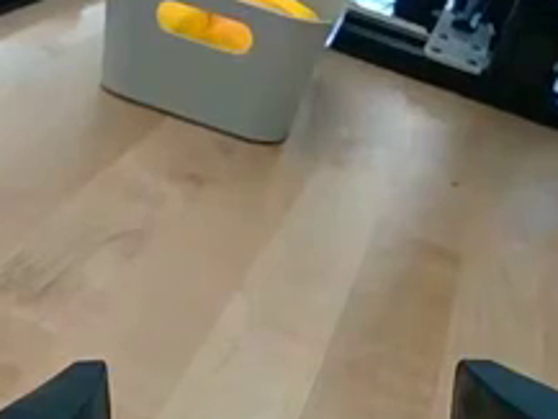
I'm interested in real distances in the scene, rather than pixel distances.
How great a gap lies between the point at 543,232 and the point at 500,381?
44.6cm

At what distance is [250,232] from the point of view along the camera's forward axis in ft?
1.380

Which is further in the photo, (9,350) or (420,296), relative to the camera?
(420,296)

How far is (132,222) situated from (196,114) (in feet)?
0.455

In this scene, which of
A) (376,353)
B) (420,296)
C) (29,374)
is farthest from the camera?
(420,296)

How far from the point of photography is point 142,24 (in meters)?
0.498

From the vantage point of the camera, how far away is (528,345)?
403 millimetres

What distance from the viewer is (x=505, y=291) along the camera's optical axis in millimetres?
443

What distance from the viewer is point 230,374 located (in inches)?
12.63

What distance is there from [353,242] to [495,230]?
111 mm

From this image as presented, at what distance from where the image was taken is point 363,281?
412 mm

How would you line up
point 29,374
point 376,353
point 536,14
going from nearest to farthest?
point 29,374 < point 376,353 < point 536,14

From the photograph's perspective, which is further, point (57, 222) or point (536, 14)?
point (536, 14)

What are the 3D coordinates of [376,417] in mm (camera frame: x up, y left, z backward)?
(-81, -38, -324)

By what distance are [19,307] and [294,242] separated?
0.153 metres

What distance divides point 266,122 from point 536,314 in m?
0.193

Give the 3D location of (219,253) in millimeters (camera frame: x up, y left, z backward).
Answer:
(-21, 29, -395)

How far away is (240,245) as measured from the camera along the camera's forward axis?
0.407m

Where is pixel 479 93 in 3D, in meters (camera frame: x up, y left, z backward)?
(0.095, -0.166, -0.722)

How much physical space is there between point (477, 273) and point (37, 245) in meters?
0.230

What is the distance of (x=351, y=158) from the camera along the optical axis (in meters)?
0.540

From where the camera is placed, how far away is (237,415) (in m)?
0.302
